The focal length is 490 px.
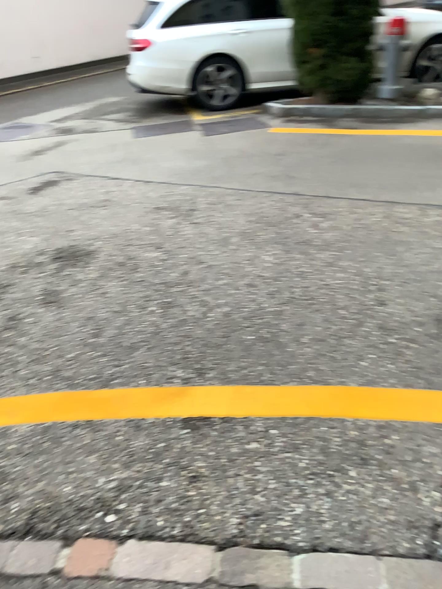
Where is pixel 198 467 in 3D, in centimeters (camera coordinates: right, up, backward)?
(-7, -59, -159)

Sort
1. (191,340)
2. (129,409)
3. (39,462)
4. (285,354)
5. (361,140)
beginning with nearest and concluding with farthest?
(39,462), (129,409), (285,354), (191,340), (361,140)

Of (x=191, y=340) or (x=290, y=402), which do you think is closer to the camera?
(x=290, y=402)

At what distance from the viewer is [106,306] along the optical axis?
97.5 inches

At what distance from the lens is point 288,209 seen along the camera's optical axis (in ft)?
10.8

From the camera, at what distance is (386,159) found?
13.1 feet

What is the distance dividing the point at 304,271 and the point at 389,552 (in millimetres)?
1500

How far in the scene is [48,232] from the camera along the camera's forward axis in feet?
11.2

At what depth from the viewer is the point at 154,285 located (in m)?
2.60

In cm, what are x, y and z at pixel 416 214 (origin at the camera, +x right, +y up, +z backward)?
(122, 46, -301)

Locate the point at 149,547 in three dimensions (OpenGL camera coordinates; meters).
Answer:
(-0.20, -0.72, -1.36)

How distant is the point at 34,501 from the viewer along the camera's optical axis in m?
1.53

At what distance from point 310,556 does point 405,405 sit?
668 mm

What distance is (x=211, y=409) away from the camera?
179 centimetres

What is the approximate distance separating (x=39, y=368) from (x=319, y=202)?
83.5 inches

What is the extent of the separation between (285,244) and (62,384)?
1.49m

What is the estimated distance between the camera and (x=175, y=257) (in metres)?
2.85

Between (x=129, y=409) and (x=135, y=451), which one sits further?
(x=129, y=409)

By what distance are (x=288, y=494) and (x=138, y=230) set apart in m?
2.19

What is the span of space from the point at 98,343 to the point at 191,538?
1070 millimetres

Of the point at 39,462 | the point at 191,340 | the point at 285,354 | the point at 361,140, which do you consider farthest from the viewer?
the point at 361,140

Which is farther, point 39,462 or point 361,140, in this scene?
point 361,140

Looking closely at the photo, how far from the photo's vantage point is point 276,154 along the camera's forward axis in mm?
4398
